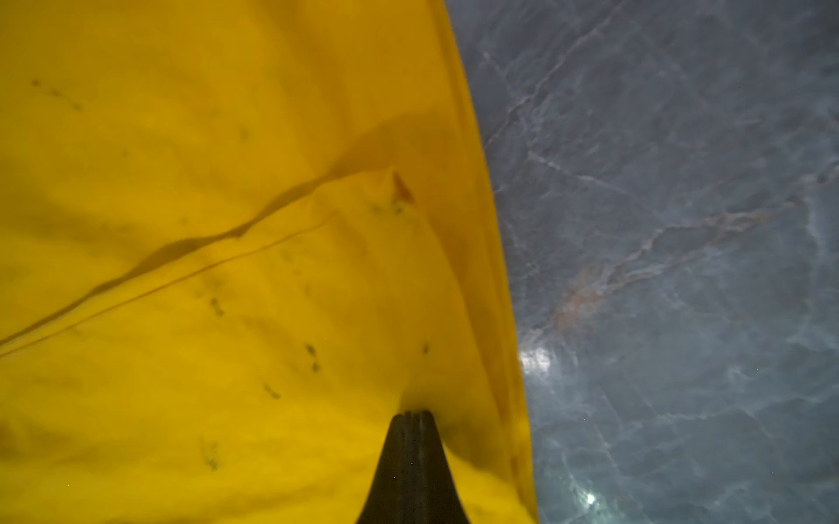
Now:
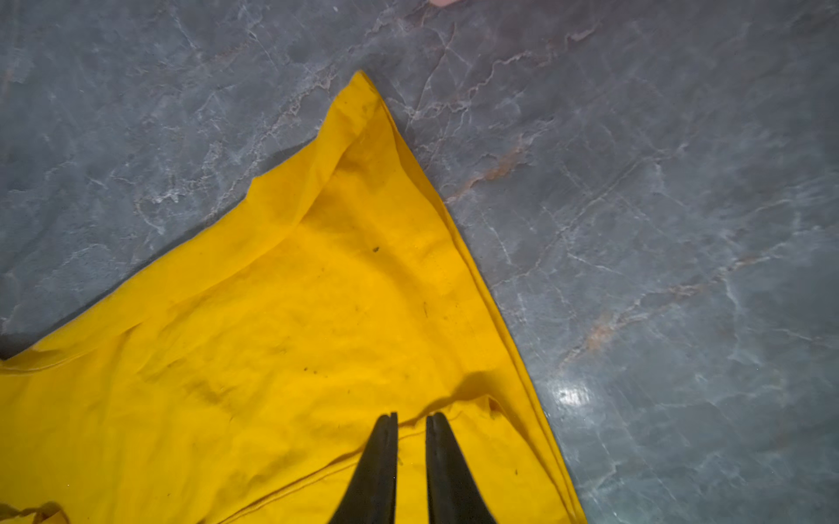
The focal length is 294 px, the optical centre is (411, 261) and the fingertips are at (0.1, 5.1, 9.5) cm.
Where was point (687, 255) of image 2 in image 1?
[748, 152]
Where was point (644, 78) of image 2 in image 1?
out of view
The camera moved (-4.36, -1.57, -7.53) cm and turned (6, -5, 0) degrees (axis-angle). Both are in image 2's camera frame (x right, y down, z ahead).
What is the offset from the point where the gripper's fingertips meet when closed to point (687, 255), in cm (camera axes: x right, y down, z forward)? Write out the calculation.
Same point in image 1: (748, 152)
Lens distortion: small
Without the rotation = (748, 152) rotated by (-6, 5, 0) degrees = (800, 176)
Disparity in x = 800 − 687 = 113 px
Pixels from centre = 800 − 411 = 389 px
Depth = (focal length × move right − pixels from centre × move ahead) ÷ disparity = (294 × (-4.36) − 389 × (-7.53)) ÷ 113 = (-1281.84 − (-2929.17)) ÷ 113 = 1647.33 ÷ 113 = 14.6 cm
Right of the camera = (x − centre x) × depth ÷ focal length = (687 − 411) × 14.6 ÷ 294 = 13.7 cm
Down from the camera = (y − centre y) × depth ÷ focal length = (255 − 261) × 14.6 ÷ 294 = -0.3 cm
From the fingertips = (right, down, depth) − fingertips = (13.7, -0.3, 14.6) − (0.1, 5.1, 9.5) = (13.6, -5.4, 5.1) cm
Between the fingers? no
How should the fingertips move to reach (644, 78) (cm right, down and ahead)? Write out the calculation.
Same point in image 1: out of view, so can't triangulate
Estimated depth ≈ 13.8 cm
Right of the camera ≈ 11.0 cm
Down from the camera ≈ -8.0 cm
From the fingertips = (right, down, depth) − fingertips = (11.0, -8.0, 13.8) − (0.1, 5.1, 9.5) = (10.9, -13.1, 4.3) cm
Between the fingers? no
